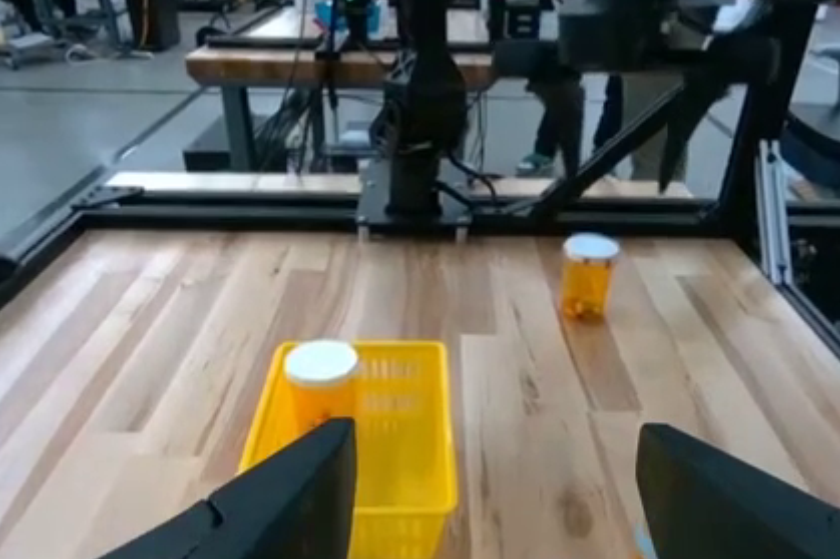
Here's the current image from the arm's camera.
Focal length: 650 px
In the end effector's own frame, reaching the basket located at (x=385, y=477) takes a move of 5.0 cm left, 16.6 cm down and 26.3 cm forward.
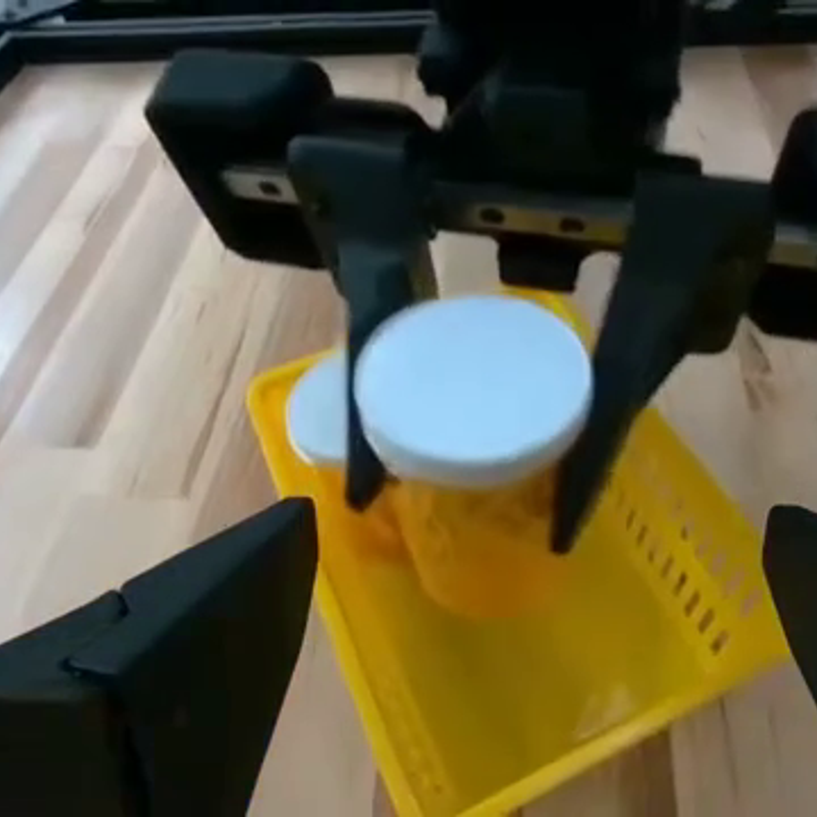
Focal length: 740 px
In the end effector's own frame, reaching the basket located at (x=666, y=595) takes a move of 4.9 cm right, 8.4 cm down and 11.2 cm forward.
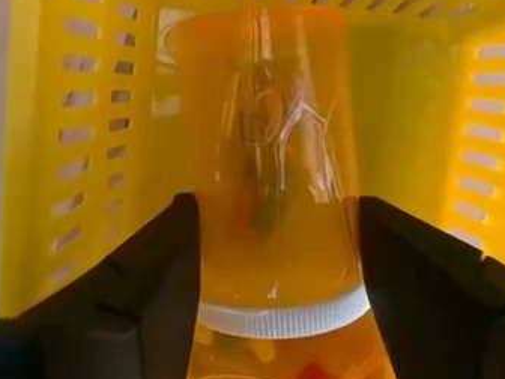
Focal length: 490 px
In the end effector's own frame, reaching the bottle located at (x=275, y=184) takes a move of 0.3 cm left, 1.0 cm up and 0.5 cm back.
